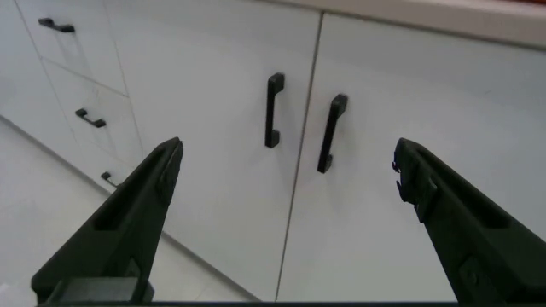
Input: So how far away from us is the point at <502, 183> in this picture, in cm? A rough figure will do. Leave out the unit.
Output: 26
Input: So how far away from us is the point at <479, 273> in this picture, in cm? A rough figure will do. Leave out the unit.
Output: 7
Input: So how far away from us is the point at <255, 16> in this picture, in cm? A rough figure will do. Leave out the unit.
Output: 32
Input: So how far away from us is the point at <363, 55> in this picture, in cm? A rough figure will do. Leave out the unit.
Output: 27
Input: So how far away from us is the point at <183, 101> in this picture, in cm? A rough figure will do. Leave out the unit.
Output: 47
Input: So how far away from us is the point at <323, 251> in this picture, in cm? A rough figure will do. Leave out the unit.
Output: 45
